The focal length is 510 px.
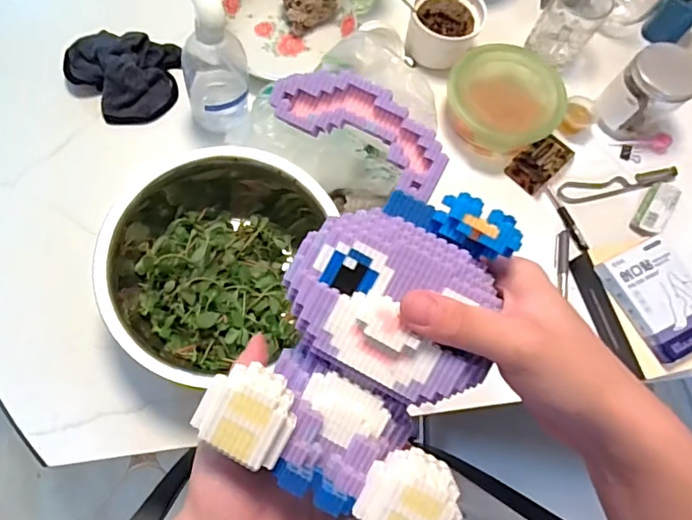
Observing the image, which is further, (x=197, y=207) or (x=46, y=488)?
(x=46, y=488)

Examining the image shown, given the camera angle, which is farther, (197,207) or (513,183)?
(513,183)

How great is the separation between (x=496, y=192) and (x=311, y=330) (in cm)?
50.7

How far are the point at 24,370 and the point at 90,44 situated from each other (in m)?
0.418

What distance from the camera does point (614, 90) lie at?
70.3 centimetres

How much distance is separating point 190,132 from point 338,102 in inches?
16.89

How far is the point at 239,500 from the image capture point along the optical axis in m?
0.261

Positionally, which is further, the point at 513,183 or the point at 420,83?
the point at 513,183

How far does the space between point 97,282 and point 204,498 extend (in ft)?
0.975

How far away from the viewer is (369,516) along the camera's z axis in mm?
249

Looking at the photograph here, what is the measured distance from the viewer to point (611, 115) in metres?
0.714

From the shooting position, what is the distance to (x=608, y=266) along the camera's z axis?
1.977ft

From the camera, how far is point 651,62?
2.197ft

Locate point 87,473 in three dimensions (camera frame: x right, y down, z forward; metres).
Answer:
(-0.615, 0.504, 1.171)

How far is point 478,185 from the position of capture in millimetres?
708

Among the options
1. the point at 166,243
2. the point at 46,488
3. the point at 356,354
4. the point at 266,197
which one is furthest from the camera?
the point at 46,488

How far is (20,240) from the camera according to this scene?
594 millimetres

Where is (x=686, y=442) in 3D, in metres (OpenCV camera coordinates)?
(0.151, 0.081, 0.252)

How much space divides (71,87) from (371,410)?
620 millimetres

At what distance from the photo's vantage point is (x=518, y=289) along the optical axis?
284mm

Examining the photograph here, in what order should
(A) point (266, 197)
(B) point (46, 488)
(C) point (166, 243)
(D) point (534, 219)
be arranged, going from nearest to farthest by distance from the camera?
(C) point (166, 243) < (A) point (266, 197) < (D) point (534, 219) < (B) point (46, 488)

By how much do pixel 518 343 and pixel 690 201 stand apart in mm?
597

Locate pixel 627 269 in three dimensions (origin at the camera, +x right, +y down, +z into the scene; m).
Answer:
(0.303, 0.010, 0.600)
